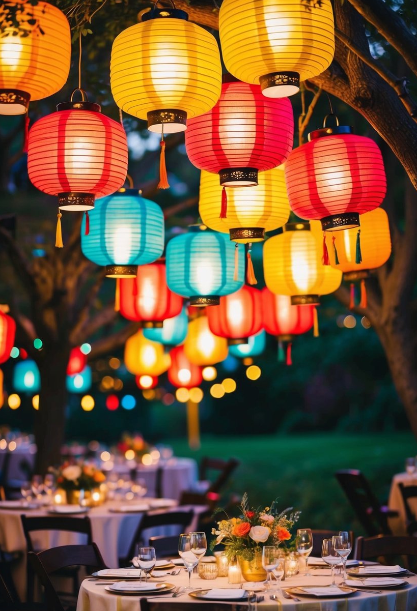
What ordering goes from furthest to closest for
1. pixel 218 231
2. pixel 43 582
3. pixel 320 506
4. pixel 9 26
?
pixel 320 506
pixel 218 231
pixel 43 582
pixel 9 26

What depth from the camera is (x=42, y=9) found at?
10.5 ft

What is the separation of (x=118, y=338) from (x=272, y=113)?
17.2ft

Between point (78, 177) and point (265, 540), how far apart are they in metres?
1.87

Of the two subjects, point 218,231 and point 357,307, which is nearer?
point 218,231

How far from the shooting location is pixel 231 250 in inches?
196

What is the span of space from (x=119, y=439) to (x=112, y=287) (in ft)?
33.4

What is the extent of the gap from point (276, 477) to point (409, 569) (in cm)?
830

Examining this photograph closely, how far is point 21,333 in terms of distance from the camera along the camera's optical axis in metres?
7.58

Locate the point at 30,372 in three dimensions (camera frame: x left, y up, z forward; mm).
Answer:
(2766, -1038, 11989)

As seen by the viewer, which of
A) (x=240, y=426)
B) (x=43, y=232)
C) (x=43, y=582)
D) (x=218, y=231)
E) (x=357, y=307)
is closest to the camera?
(x=43, y=582)

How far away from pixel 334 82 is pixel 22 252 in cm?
407

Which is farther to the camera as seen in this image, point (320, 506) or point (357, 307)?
point (320, 506)

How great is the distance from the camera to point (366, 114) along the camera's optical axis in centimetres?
384

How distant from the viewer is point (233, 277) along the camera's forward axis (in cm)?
493

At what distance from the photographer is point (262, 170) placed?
12.0 ft

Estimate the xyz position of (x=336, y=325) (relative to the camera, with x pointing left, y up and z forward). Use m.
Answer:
(-2.37, -0.37, 14.22)

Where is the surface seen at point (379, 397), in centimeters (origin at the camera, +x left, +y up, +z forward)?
(-337, -181, 1518)

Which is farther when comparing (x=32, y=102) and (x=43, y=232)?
(x=43, y=232)

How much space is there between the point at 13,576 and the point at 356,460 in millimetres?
8014

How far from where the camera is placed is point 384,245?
4.84m

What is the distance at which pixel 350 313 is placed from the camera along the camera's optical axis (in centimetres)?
1173

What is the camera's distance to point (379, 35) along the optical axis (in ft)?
19.0
